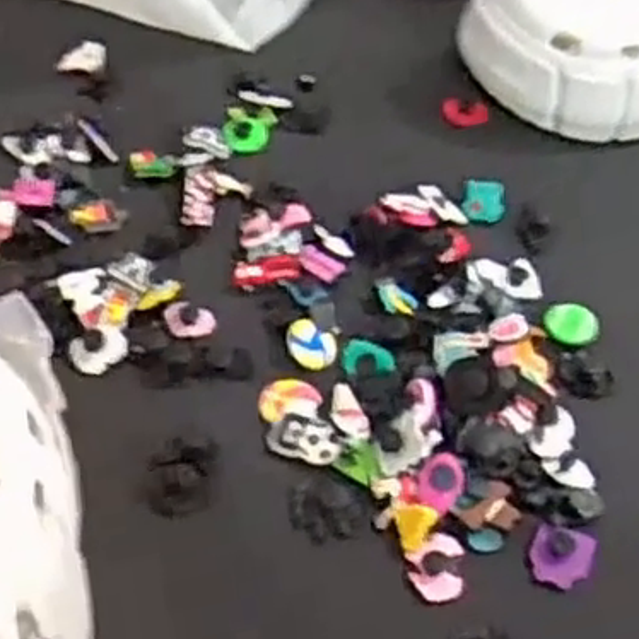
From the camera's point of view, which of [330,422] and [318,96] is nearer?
[330,422]

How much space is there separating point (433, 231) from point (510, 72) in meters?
0.119

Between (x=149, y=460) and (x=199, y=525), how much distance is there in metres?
0.036

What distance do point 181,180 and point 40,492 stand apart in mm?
243

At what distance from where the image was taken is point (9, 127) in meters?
0.642

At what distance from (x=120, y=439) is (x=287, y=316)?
111 mm

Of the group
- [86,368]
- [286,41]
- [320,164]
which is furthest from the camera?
[286,41]

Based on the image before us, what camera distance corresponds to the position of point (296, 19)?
0.704m

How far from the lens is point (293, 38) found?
2.284 feet

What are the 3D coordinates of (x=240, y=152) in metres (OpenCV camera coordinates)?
(-0.046, -0.095, 0.635)

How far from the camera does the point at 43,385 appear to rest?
46.6 cm

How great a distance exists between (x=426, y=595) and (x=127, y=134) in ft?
1.110

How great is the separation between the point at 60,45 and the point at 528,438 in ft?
1.311

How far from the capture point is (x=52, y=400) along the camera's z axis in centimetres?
46.2

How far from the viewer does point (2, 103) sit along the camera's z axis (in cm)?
65.2

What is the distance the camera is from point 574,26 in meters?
0.610

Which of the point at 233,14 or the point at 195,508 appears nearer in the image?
the point at 195,508

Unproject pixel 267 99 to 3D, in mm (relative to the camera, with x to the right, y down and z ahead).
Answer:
(-31, -129, 658)

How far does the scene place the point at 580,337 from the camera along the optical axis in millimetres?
541

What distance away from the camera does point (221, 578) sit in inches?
17.67

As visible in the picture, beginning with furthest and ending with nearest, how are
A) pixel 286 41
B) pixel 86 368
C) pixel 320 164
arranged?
pixel 286 41
pixel 320 164
pixel 86 368

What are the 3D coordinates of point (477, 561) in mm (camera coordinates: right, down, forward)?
(65, 101, 455)

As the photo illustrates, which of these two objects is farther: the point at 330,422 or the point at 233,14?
the point at 233,14
